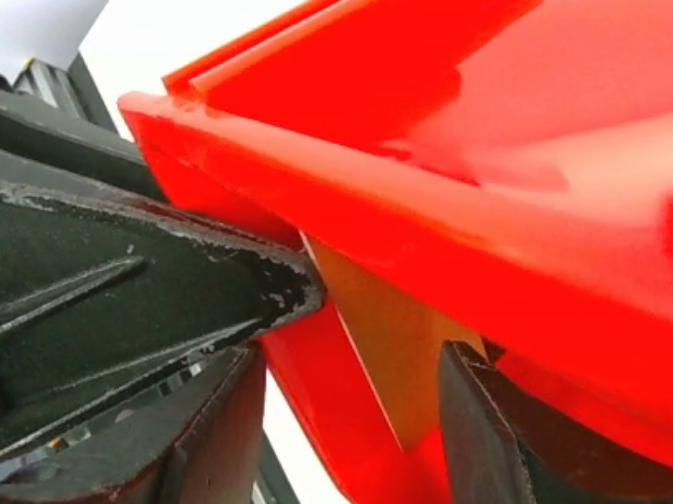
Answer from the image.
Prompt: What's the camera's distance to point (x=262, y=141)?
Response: 8.7 centimeters

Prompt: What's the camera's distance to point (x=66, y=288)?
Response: 12.8 centimeters

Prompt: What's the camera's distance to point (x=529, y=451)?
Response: 8.0 centimeters

